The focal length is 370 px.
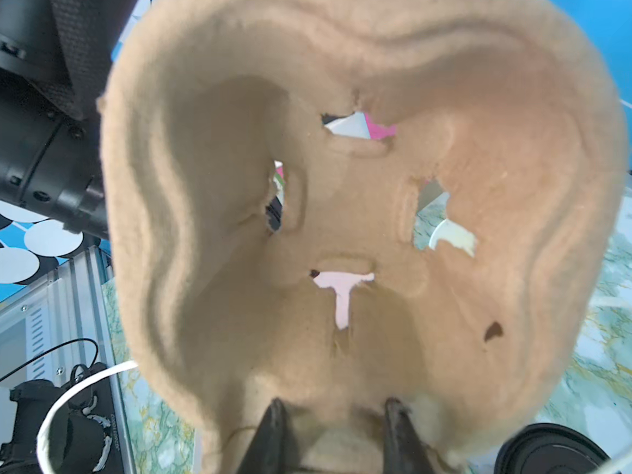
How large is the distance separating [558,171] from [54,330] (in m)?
0.700

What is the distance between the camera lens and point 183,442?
0.451 meters

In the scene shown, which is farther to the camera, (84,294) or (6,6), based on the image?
(84,294)

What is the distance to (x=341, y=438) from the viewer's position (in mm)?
95

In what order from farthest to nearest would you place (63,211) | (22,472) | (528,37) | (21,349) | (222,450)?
(21,349) → (22,472) → (63,211) → (222,450) → (528,37)

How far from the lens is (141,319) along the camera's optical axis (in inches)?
3.02

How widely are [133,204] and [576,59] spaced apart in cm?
8.3

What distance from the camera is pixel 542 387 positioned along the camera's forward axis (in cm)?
8.1

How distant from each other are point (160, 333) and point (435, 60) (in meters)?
0.075

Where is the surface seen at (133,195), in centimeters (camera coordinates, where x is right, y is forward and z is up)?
(-3.4, 6.8, 0.7)

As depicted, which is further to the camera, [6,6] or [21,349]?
[21,349]

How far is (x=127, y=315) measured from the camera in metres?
0.077

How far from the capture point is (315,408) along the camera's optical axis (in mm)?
97

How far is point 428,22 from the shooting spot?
0.060 meters

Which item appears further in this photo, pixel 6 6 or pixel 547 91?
pixel 6 6

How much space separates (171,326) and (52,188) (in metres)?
0.114

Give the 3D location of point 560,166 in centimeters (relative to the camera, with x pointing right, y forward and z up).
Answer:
(4.8, 7.1, 1.3)

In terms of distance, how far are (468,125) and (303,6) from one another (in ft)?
0.171

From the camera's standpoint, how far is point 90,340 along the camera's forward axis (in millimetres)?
554

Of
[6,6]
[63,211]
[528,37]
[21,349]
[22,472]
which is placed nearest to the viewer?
[528,37]

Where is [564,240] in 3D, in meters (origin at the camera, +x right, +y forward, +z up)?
(0.049, 0.071, -0.001)

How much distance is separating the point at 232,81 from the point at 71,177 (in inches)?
4.60

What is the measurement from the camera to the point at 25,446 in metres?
0.379
